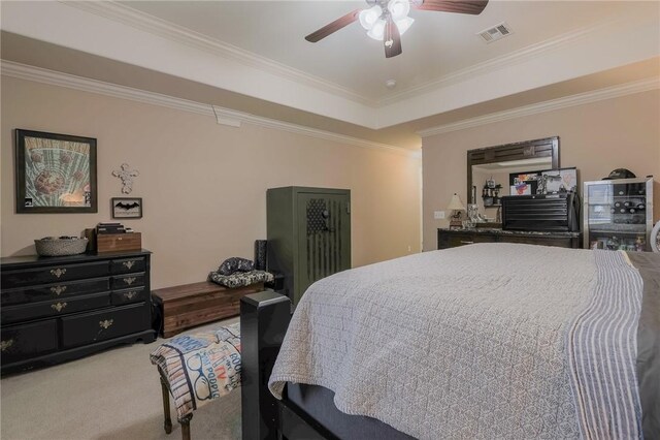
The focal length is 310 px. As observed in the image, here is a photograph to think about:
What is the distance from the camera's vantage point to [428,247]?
4.86 meters

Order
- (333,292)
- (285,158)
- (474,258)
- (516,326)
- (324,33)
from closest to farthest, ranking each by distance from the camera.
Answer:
(516,326), (333,292), (474,258), (324,33), (285,158)

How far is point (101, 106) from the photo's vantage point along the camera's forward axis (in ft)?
9.78

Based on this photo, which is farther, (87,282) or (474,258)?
(87,282)

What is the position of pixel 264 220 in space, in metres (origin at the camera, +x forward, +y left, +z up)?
(4.17, 0.87, -0.01)

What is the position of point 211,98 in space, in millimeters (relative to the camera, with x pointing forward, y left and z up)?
(3395, 1277, 1311)

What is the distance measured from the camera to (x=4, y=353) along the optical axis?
2.19 metres

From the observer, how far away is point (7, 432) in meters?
1.70

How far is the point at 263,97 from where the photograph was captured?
3418 mm

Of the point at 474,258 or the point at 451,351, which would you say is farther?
the point at 474,258

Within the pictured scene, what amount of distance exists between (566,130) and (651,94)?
0.71m

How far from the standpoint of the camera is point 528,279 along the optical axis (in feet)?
3.83

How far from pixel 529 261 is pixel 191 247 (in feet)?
10.6

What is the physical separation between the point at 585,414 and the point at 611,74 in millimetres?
3583

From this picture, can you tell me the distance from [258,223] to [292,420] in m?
3.03

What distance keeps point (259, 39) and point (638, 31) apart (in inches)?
130

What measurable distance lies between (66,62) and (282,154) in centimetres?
237

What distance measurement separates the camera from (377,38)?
221 cm

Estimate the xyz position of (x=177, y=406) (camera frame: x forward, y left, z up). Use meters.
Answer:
(1.40, 0.68, -0.83)

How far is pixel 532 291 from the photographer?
993mm

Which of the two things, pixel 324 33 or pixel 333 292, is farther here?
pixel 324 33

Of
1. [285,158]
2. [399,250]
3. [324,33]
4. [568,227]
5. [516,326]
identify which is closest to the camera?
[516,326]

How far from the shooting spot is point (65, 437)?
5.45 feet
